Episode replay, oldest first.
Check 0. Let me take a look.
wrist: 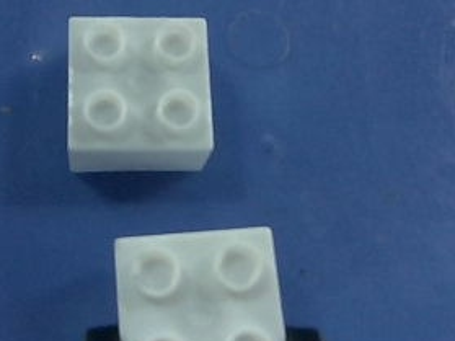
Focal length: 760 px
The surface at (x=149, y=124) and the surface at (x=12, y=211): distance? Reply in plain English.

Close to 4.0cm.

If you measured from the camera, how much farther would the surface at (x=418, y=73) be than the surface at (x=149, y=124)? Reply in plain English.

3.6cm, approximately.

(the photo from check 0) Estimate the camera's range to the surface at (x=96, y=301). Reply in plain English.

About 17.2cm.

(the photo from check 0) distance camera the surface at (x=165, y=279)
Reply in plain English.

It's 15.2cm away.

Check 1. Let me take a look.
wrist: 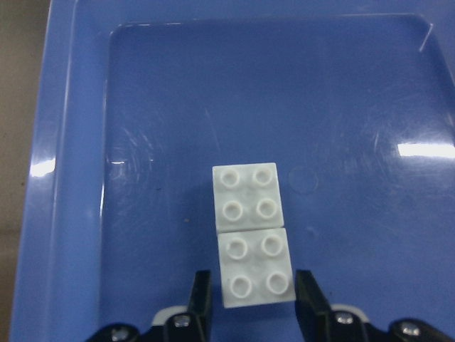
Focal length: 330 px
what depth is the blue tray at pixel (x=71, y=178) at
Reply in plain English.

The blue tray at pixel (x=71, y=178) sits about 16.1cm away.

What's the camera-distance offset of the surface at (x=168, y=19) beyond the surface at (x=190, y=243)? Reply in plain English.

4.5cm more distance.

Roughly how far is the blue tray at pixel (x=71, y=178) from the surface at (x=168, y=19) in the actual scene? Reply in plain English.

About 12.3cm.

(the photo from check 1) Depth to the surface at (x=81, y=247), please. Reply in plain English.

Roughly 16.0cm from the viewpoint.

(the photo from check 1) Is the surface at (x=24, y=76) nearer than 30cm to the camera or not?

Yes.

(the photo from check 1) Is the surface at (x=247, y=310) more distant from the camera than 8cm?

Yes.

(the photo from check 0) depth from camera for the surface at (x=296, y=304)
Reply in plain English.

Roughly 18.0cm.

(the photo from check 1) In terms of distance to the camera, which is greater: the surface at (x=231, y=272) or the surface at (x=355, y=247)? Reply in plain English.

Farther: the surface at (x=355, y=247)

